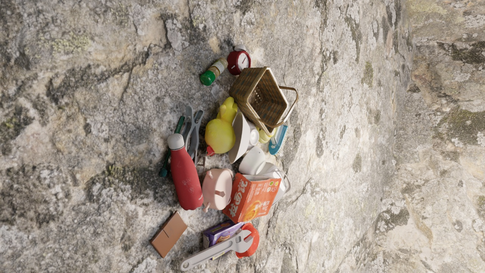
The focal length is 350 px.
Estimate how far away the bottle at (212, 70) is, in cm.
110.8
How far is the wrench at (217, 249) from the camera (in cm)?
112.5
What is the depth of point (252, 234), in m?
1.234
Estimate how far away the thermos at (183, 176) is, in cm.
100.8
